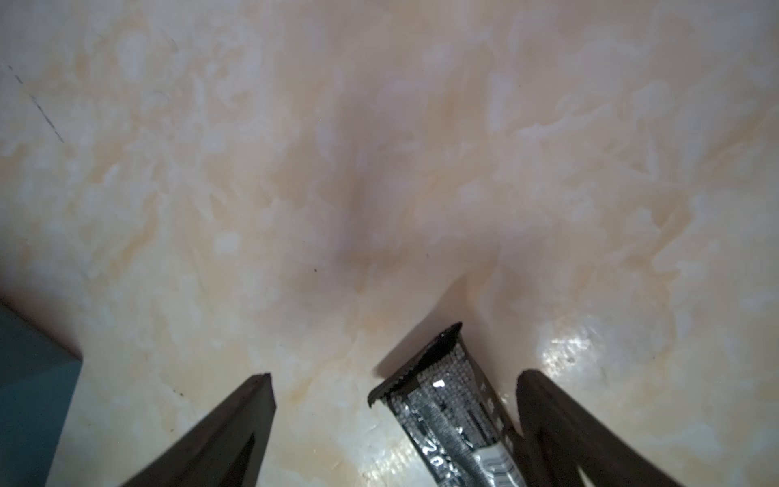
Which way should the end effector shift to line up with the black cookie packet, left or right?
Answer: Right.
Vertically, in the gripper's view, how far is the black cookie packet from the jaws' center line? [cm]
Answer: Down: 1.5 cm.
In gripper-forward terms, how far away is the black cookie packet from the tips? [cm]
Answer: 1.0 cm.
